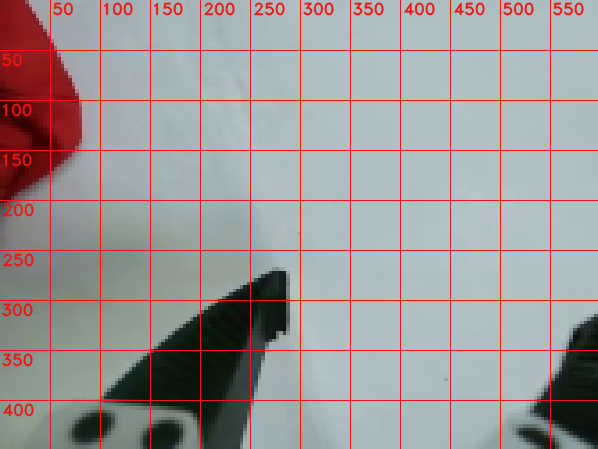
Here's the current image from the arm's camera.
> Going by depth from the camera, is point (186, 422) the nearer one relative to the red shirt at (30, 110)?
Yes.
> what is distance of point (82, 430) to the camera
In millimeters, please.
~72 millimetres.
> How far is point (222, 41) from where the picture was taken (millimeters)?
~227 millimetres.
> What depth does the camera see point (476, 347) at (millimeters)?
~236 millimetres.
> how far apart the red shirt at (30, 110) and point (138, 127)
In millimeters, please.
~47 millimetres.
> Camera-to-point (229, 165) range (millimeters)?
~227 millimetres.
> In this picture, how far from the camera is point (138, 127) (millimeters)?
~224 millimetres.
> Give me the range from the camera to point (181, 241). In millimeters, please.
~226 millimetres.
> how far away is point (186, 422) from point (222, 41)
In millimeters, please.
~201 millimetres.
